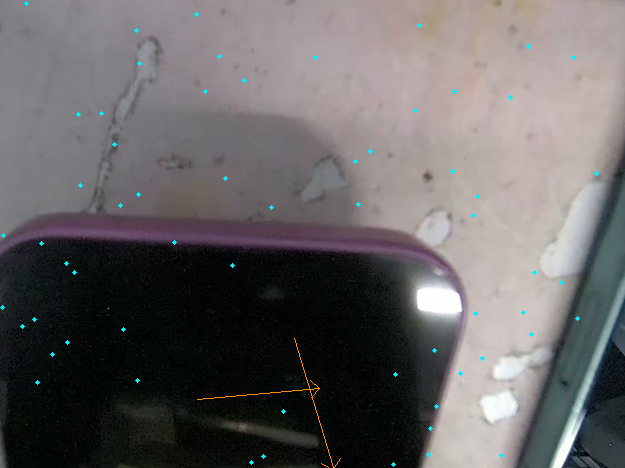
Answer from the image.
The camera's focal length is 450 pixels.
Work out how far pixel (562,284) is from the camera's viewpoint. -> 10.3 cm
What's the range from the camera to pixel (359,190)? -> 8.8 cm
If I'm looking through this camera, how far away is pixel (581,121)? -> 9.5 cm
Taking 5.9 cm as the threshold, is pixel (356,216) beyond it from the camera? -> yes
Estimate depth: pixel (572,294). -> 10.4 cm
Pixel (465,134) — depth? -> 9.1 cm
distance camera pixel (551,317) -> 10.4 cm
